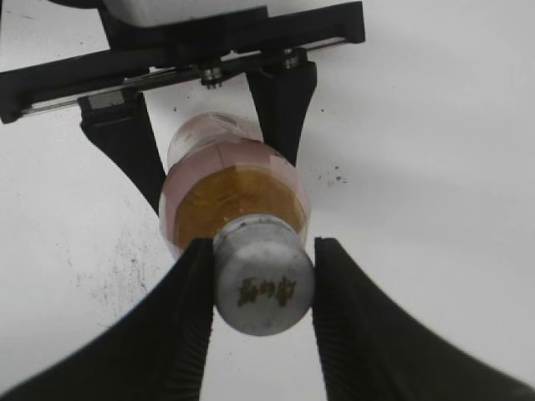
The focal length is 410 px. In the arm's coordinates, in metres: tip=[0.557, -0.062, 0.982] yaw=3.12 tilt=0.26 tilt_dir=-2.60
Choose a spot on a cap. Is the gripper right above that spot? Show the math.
Cap: pixel (265, 286)
Where the gripper would land: (265, 270)
Offset right in the image ~ -0.002 m
Offset up in the image ~ 0.000 m
Image right, in the arm's axes = (cos(yaw), sin(yaw)) = (cos(3.12), sin(3.12)) = (-1.000, 0.022)
Image up, in the arm's axes = (-sin(yaw), cos(yaw)) = (-0.022, -1.000)
Move = offset right * image right + offset up * image up = -0.002 * (-1.000, 0.022) + 0.000 * (-0.022, -1.000) = (0.002, 0.000) m
Goal = tip + move = (0.557, -0.062) + (0.002, 0.000) = (0.559, -0.062) m
Distance to move = sqrt(0.002**2 + 0.000**2) = 0.002 m
Lined up (within 0.02 m)? 0.002 < 0.02, so yes
